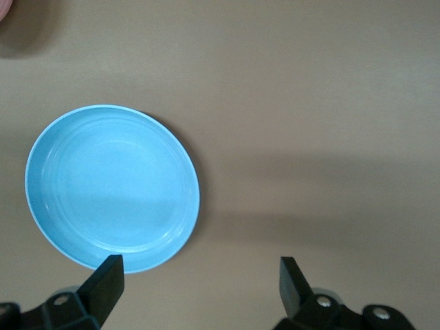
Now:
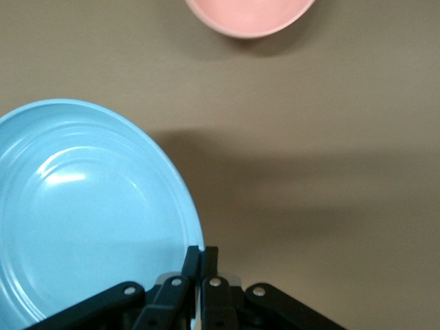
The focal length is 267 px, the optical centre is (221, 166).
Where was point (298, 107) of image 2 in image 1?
[32, 115]
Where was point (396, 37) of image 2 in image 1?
[120, 58]
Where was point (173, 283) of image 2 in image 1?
on the gripper
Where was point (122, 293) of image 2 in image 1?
on the gripper
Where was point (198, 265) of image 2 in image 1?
on the gripper
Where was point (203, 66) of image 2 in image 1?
out of view
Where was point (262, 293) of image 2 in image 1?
on the gripper
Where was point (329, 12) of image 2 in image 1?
[57, 23]
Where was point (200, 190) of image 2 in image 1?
out of view
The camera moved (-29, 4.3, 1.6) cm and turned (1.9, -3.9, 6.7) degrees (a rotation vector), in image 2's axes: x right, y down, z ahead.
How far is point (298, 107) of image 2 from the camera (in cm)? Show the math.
In image 1: (32, 115)
Lens distortion: small
With the camera's turn undone = (32, 115) rotated by (-1.9, 3.9, -6.7) degrees = (55, 146)
Shift in x = 55 - 298 = -243 px
Pixels from centre = 55 - 221 = -166 px
Depth = (focal length * move right - pixels from centre * move ahead) / shift = (267 * (-29) - (-166) * 1.6) / (-243) = (-7743 - (-265.6)) / (-243) = -7477.4 / (-243) = 30.8 cm
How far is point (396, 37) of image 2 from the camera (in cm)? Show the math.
In image 1: (120, 58)
Lens distortion: small
With the camera's turn undone = (120, 58) rotated by (-1.9, 3.9, -6.7) degrees = (130, 82)
Shift in x = 130 - 396 = -266 px
Pixels from centre = 130 - 221 = -91 px
Depth = (focal length * move right - pixels from centre * move ahead) / shift = (267 * (-29) - (-91) * 1.6) / (-266) = (-7743 - (-145.6)) / (-266) = -7597.4 / (-266) = 28.6 cm
